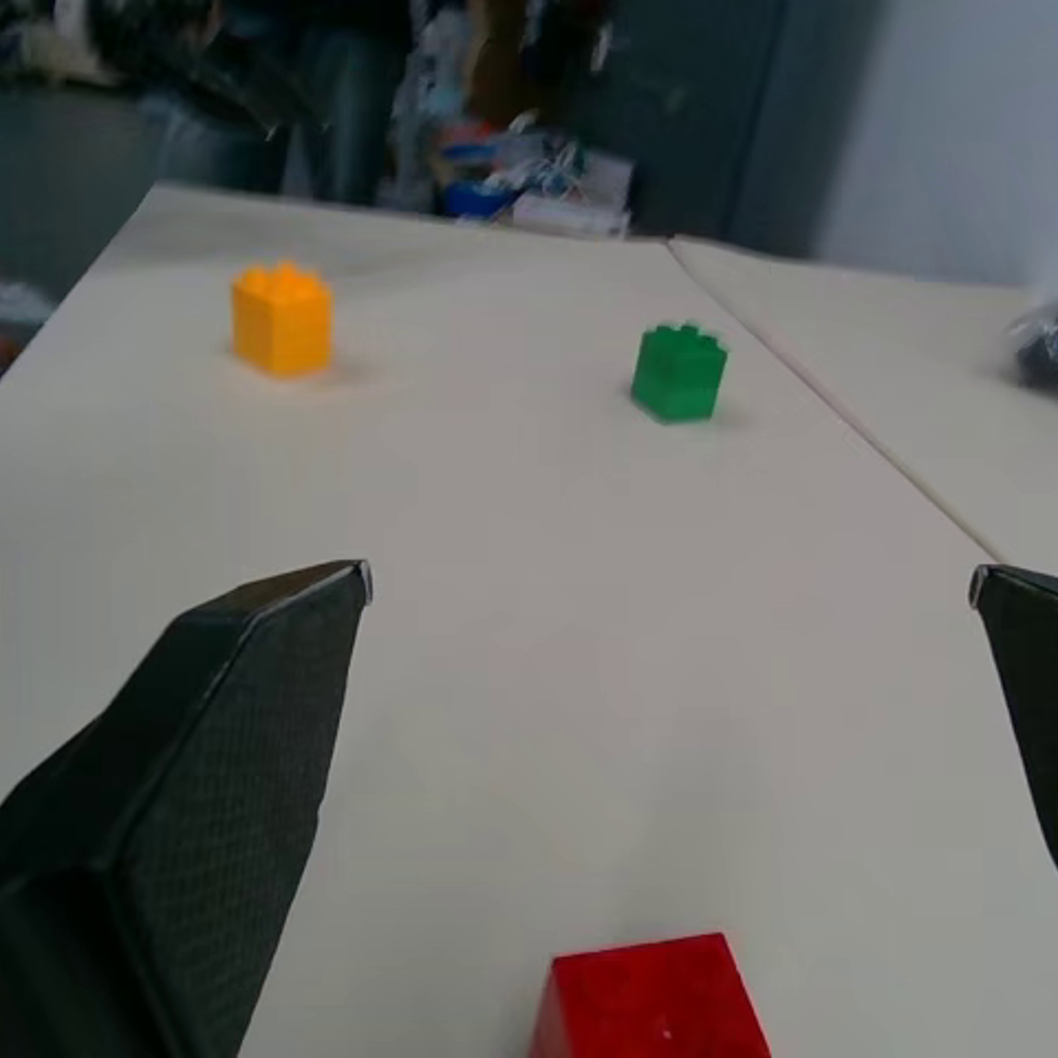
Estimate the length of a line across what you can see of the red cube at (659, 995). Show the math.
Actual span ≈ 3.2 cm
Edges: (545, 995), (748, 995)
Apparent span = 748 - 545 = 203 px
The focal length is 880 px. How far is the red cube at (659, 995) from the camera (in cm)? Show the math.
Distance = focal length · actual span / apparent span = 880 · 3.2 / 203 = 13.9 cm
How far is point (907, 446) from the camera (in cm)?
45.7
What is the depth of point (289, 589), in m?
0.083
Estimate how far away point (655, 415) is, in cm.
43.0
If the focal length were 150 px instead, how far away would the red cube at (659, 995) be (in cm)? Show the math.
Distance = focal length · actual span / apparent span = 150 · 3.2 / 203 = 2.4 cm
